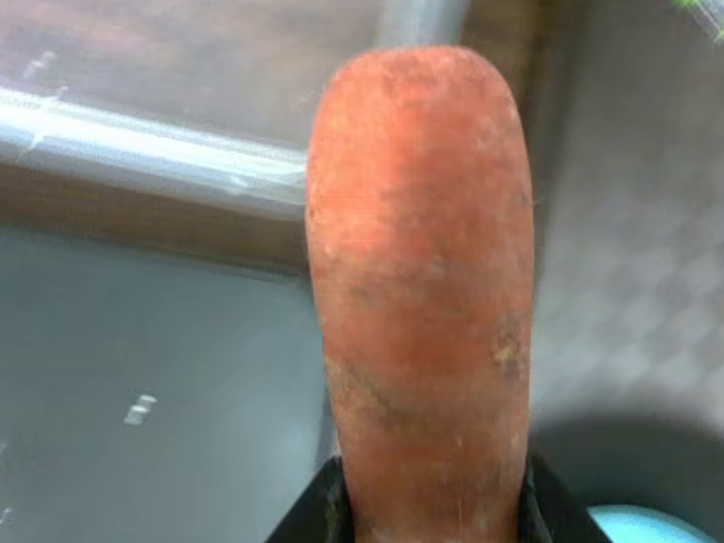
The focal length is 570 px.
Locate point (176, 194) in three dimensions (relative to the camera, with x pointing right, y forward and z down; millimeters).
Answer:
(-64, 211, -27)

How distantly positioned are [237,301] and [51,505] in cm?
11.1

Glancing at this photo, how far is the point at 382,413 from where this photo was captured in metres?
0.069

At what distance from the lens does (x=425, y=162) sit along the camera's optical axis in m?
0.062

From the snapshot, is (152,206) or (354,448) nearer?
(354,448)

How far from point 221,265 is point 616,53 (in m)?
0.155

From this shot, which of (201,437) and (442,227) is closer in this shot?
(442,227)

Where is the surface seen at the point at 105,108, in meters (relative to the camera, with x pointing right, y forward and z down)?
(-0.089, 0.212, -0.057)

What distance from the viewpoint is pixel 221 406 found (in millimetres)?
216

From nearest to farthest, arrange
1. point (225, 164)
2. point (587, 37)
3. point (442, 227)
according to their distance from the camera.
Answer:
point (442, 227)
point (587, 37)
point (225, 164)

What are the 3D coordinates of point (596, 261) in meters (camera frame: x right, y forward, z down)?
(0.081, 0.188, -0.003)

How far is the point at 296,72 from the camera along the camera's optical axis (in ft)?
0.652

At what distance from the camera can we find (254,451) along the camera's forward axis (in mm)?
216

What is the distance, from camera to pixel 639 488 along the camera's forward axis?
7.60 inches

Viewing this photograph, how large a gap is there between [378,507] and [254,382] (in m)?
0.144

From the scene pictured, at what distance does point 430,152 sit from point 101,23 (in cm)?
19.0

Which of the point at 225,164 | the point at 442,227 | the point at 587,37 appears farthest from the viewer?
the point at 225,164

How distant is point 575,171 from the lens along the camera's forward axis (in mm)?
186

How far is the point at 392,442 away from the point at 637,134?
15.8 centimetres

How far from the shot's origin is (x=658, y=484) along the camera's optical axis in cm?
19.2

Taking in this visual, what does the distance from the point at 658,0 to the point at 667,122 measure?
40mm

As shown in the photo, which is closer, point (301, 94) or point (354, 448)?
point (354, 448)

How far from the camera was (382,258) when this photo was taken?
6.4 cm
